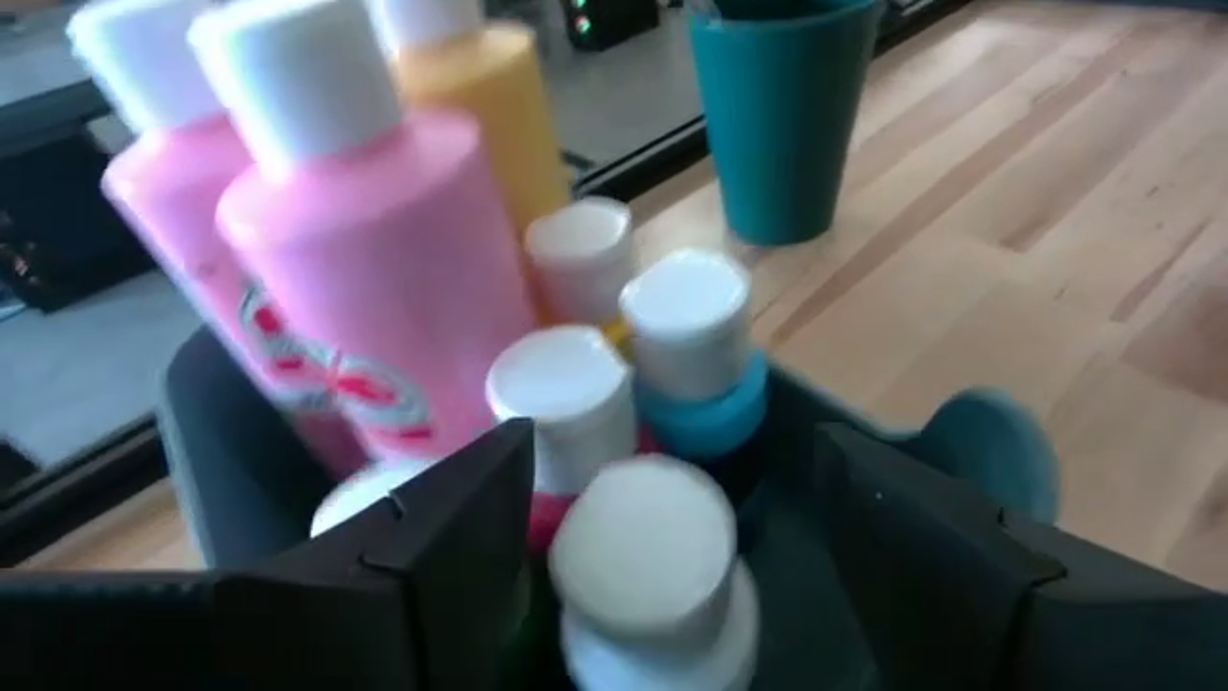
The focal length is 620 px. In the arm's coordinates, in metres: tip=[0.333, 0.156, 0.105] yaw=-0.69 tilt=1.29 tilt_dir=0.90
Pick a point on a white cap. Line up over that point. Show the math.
White cap: pixel (288, 50)
Going straight down, the gripper lands at: (675, 458)
Error right in the picture ≈ -0.053 m
Error up in the picture ≈ 0.023 m
Picture right, in the arm's axes = (cos(yaw), sin(yaw)) = (cos(-0.69), sin(-0.69)) = (0.771, -0.637)
Picture up, in the arm's axes = (-sin(yaw), cos(yaw)) = (0.637, 0.771)
Move = error right × picture right + error up × picture up = -0.053 × (0.771, -0.637) + 0.023 × (0.637, 0.771) = (-0.026, 0.051) m
Goal = tip + move = (0.333, 0.156) + (-0.026, 0.051) = (0.307, 0.207) m
Length of the move = √((-0.026)² + 0.051²) = 0.057 m
Lined up to begin with (within 0.02 m)? 0.057 ≥ 0.02, so no
